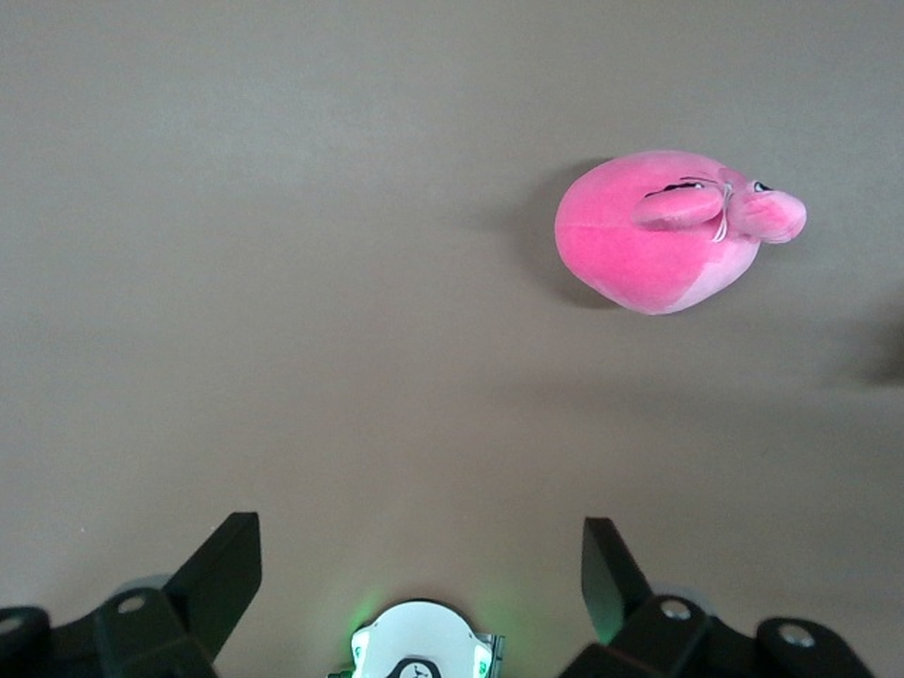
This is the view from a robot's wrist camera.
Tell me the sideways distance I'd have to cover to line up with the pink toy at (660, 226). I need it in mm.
Taken left-right from the claw, the pink toy at (660, 226) is located 170 millimeters right.
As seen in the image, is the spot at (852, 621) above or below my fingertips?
In the image, the spot at (852, 621) is below the fingertips.
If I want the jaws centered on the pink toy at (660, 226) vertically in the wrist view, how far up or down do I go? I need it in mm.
In the gripper frame, the vertical correction needed to align with the pink toy at (660, 226) is 131 millimeters up.
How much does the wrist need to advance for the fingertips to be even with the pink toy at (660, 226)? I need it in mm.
The forward distance from the fingertips along the approach axis to the pink toy at (660, 226) is 277 millimeters.
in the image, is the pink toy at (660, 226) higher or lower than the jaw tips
In the image, the pink toy at (660, 226) appears higher than the jaw tips.
